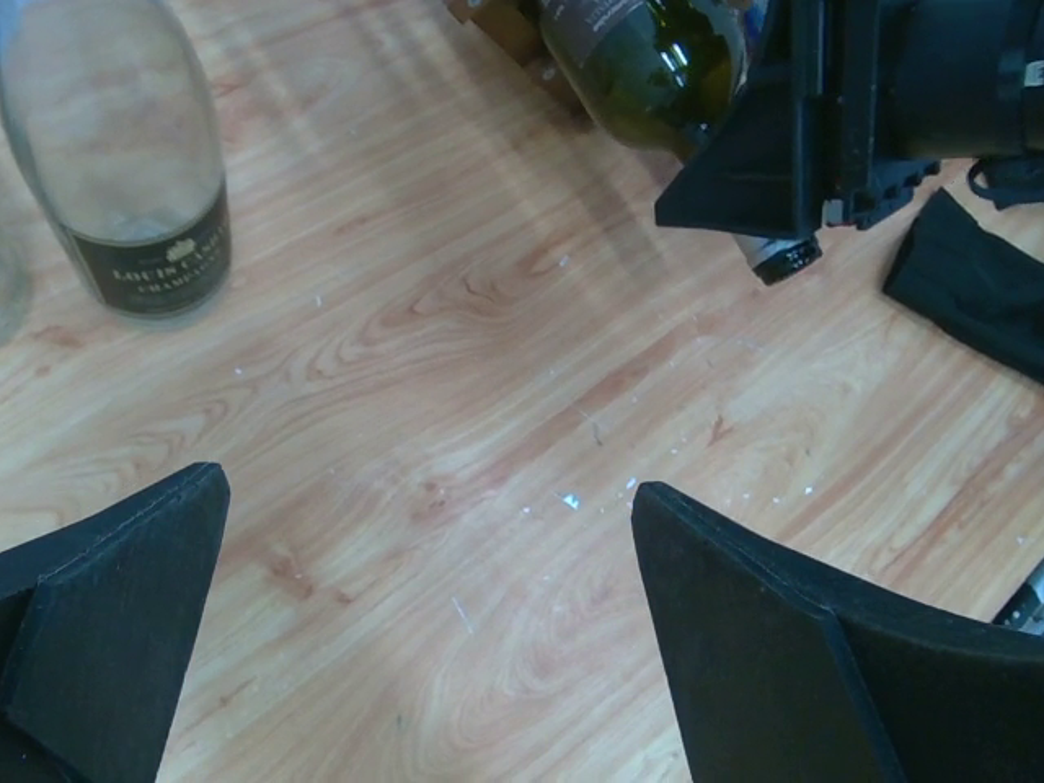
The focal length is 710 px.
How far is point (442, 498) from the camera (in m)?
0.40
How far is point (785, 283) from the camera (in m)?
0.50
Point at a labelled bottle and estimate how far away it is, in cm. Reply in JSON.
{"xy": [103, 88], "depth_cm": 23.9}
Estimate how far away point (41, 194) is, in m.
0.28
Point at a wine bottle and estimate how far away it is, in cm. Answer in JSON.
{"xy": [650, 56], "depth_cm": 30.9}
